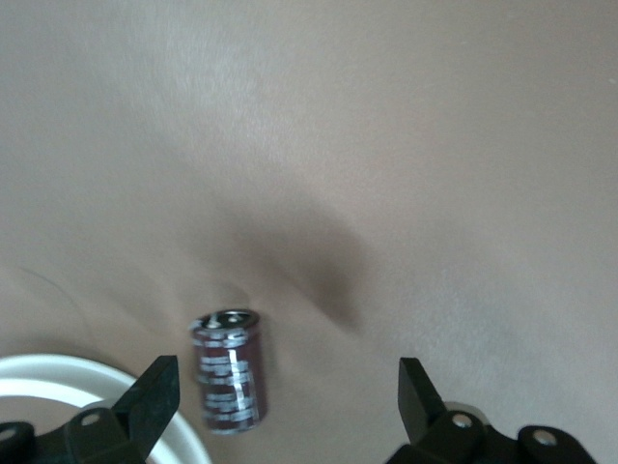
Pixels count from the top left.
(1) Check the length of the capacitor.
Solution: Approx. 52 mm.
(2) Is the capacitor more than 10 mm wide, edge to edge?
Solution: Yes.
